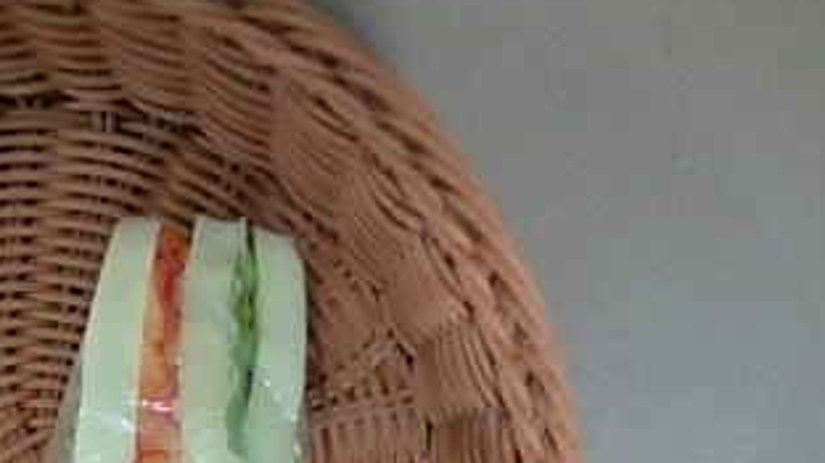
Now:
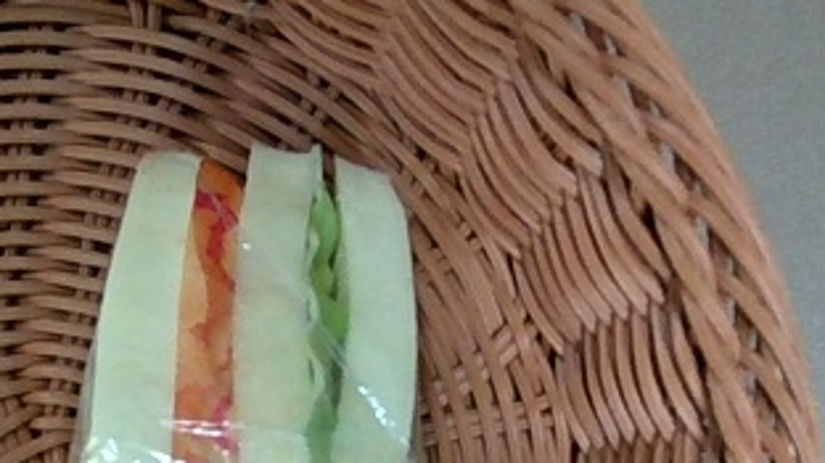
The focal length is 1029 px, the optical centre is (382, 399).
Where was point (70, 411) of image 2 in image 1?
[55, 412]
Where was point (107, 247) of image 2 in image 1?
[82, 290]
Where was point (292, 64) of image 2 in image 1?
[211, 155]
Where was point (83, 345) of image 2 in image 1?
[65, 362]
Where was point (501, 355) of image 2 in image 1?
[372, 360]
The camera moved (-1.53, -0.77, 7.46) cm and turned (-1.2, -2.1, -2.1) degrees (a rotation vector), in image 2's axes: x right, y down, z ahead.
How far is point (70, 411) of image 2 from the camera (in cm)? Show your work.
Match in image 1: (55, 412)
Lens distortion: small
With the camera's turn undone = (55, 412) rotated by (1.2, 2.1, 2.1) degrees = (96, 379)
Parallax in y = 379 - 411 = -32 px
Pixels from centre = 379 - 399 = -20 px
Depth = (focal length × move down - pixels from centre × move ahead) / parallax = (1029 × (-0.77) - (-20) × 7.46) / (-32) = (-792.33 - (-149.2)) / (-32) = -643.13 / (-32) = 20.1 cm
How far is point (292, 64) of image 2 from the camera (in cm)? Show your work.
Match in image 1: (211, 155)
Lens distortion: small
With the camera's turn undone = (211, 155) rotated by (1.2, 2.1, 2.1) degrees = (258, 128)
Parallax in y = 128 - 64 = 64 px
Pixels from centre = 128 - 399 = -271 px
Depth = (focal length × move down - pixels from centre × move ahead) / parallax = (1029 × (-0.77) - (-271) × 7.46) / 64 = (-792.33 - (-2021.66)) / 64 = 1229.33 / 64 = 19.2 cm
